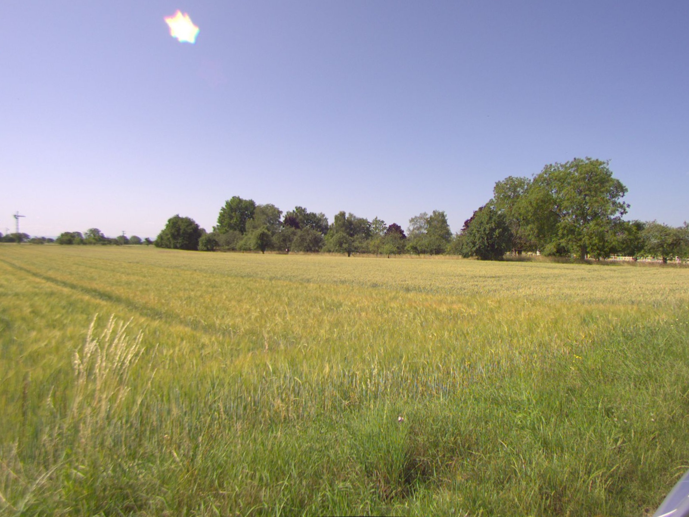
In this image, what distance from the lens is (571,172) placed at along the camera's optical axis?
58968mm

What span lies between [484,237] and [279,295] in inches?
2019

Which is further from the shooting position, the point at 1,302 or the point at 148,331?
the point at 1,302

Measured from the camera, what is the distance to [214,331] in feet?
33.8

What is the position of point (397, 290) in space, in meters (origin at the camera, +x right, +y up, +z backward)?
(2.09, -1.19, -16.62)

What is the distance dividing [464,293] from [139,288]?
1341cm

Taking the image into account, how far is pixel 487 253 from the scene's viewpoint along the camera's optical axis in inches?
2393

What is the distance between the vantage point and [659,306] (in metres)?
9.94

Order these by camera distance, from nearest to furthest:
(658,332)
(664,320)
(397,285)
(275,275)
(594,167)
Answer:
(658,332) < (664,320) < (397,285) < (275,275) < (594,167)

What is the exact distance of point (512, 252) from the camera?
74157mm

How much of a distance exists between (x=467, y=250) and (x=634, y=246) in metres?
22.9

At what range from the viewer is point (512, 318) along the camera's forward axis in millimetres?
8499

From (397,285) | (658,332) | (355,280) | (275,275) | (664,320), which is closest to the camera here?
(658,332)

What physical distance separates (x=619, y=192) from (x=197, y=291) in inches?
2353

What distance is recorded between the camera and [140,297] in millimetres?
15717

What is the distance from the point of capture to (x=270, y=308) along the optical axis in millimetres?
11773

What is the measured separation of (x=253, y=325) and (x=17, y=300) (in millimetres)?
7586

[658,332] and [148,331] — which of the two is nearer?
[658,332]

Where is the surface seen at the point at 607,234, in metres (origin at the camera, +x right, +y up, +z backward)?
(34.16, 2.98, -54.04)

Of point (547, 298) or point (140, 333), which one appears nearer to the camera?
point (140, 333)

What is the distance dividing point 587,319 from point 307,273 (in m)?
20.0

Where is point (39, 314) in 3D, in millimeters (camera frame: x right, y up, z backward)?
(-7060, -1246, -10273)

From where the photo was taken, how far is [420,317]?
9362 mm
